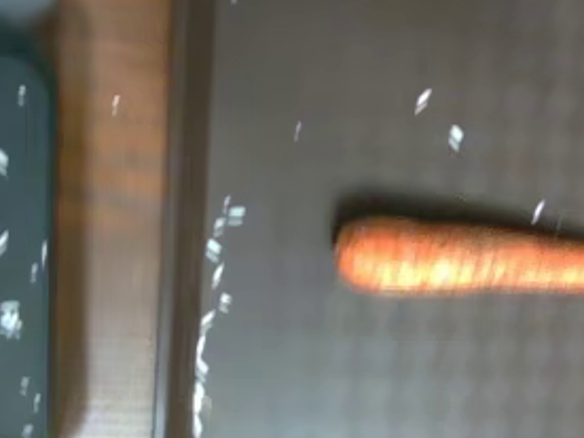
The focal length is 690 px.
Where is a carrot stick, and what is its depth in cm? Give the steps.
Pixel: (403, 257)
Edges: (488, 227), (488, 290)
Apparent size = 290 - 227 = 63 px
Real size ≈ 2.6 cm
Distance from the camera = focal length * real size / apparent size = 690 * 2.6 / 63 = 28.5 cm
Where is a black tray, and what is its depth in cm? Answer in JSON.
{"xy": [436, 434], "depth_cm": 29.1}
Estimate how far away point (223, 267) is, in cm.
27.1
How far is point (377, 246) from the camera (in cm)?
26.6
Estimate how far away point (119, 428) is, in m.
0.271
